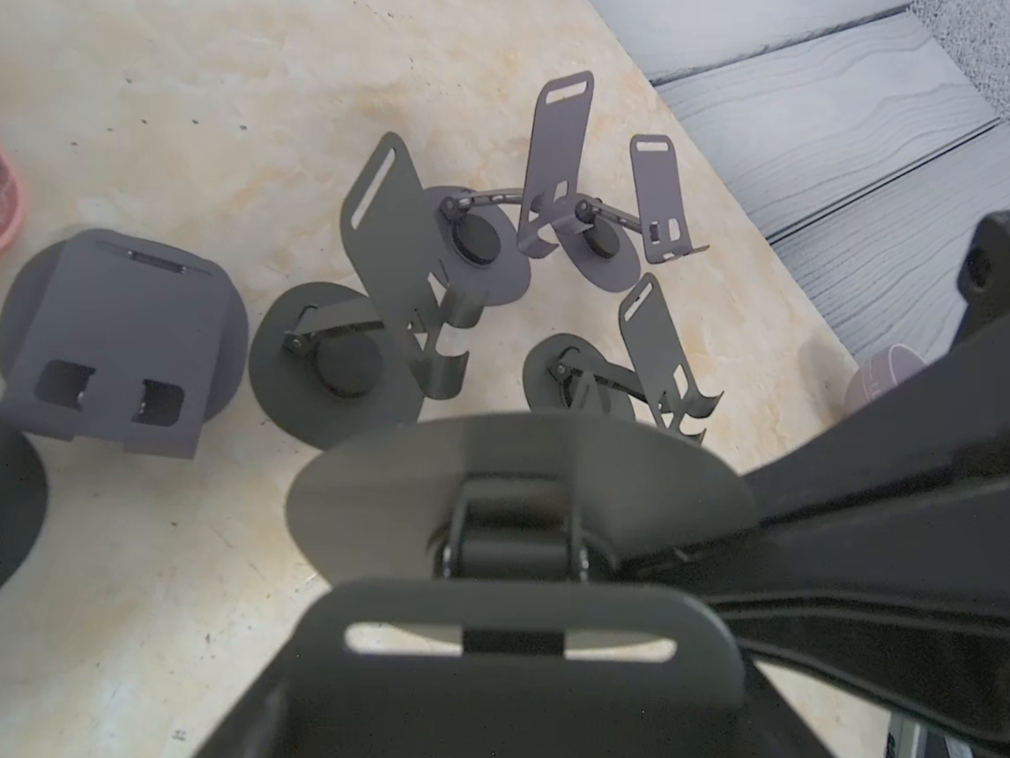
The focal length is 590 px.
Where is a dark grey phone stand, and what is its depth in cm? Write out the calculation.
Position in the image: (123, 324)
Opposite edges: (104, 439), (138, 239)
Size in the image = √((138 - 104)² + (439 - 239)²) = 203 px
Real size ≈ 7.5 cm
Depth = focal length · real size / size in the image = 590 · 7.5 / 203 = 21.8 cm
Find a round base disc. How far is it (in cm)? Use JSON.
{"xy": [323, 420], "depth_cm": 25.9}
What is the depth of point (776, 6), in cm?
59.9
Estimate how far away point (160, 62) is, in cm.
30.1
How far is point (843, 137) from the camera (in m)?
0.60
